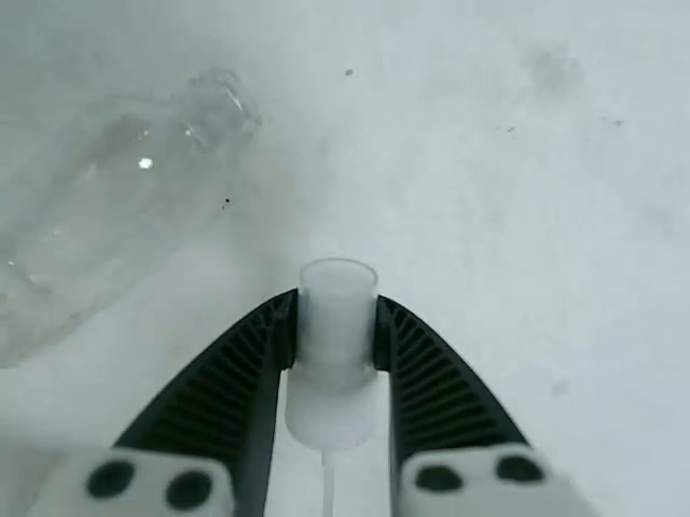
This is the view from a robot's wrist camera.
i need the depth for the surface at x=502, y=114 approximately 161 millimeters
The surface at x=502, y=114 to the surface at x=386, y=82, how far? approximately 40 millimeters
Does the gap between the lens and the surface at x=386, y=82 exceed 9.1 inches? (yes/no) no
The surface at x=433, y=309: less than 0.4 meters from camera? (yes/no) yes
